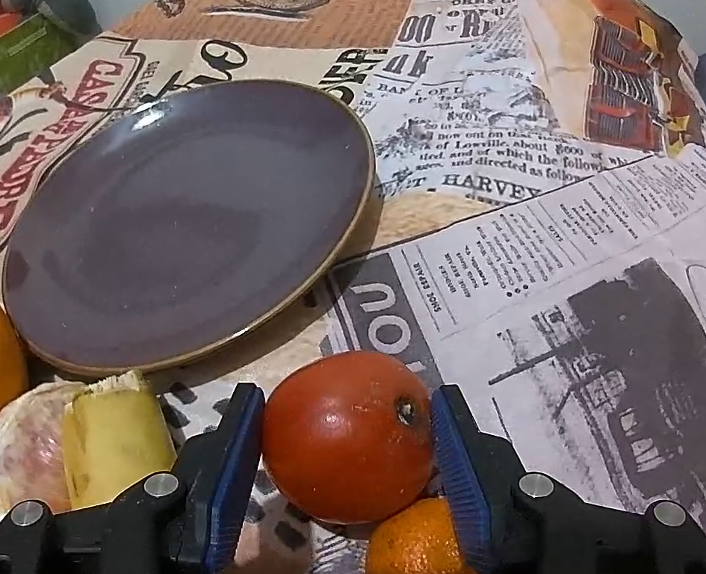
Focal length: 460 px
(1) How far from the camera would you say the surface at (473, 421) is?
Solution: It's roughly 3.7 inches from the lens.
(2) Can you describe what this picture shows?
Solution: A gripper's two fingers are around a tomato on a newspaper-print tablecloth, with a plate and other pieces of produce nearby.
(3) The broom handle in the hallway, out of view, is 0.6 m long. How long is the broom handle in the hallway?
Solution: 0.6 m.
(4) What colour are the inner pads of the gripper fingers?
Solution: Dark blue.
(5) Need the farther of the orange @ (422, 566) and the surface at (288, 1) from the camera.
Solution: That's the surface at (288, 1).
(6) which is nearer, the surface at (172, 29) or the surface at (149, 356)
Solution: That would be the surface at (149, 356).
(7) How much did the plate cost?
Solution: I can't tell from the photo.
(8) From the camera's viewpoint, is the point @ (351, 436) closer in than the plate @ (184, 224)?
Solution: Yes.
